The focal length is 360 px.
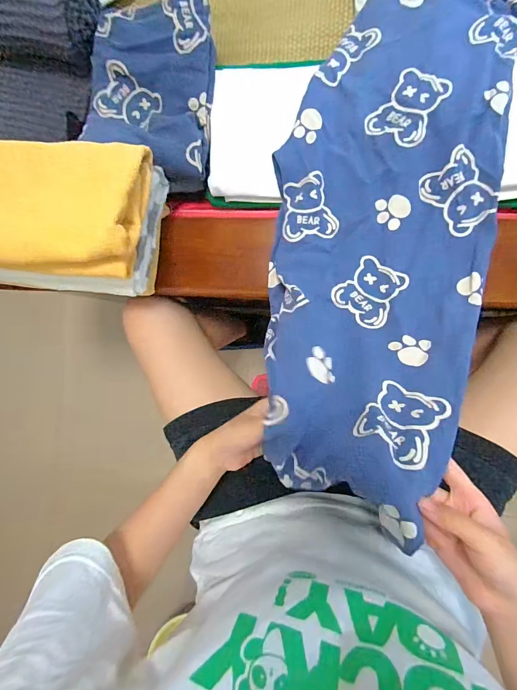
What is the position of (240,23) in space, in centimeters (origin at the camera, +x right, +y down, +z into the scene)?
(-2.7, -51.4, 54.3)

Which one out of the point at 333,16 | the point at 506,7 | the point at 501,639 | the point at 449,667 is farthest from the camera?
the point at 333,16

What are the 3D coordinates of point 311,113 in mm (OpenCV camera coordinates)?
(73, -316, 464)

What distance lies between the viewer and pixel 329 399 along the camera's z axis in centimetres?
39.3

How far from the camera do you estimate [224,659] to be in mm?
236

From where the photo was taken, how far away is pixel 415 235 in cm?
46.7

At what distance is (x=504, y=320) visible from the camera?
0.515 m

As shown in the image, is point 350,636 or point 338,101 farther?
point 338,101

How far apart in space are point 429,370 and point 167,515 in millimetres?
323

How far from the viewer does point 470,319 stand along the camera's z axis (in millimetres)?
411

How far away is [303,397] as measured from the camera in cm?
39.2

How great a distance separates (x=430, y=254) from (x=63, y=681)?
1.736 feet

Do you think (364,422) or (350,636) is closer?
(350,636)

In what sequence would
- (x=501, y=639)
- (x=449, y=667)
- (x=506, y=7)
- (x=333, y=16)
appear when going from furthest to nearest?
(x=333, y=16) → (x=506, y=7) → (x=501, y=639) → (x=449, y=667)

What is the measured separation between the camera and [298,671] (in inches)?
9.38

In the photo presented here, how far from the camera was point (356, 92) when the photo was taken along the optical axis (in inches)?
18.15

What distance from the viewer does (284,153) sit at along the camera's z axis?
1.580 feet

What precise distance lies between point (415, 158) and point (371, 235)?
11.5 cm

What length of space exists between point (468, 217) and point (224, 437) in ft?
1.343

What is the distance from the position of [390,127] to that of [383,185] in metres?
0.073

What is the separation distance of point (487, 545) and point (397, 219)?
1.231 feet

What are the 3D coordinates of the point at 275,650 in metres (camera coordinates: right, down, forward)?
(0.012, 0.202, 0.246)

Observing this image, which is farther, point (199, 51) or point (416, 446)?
point (199, 51)
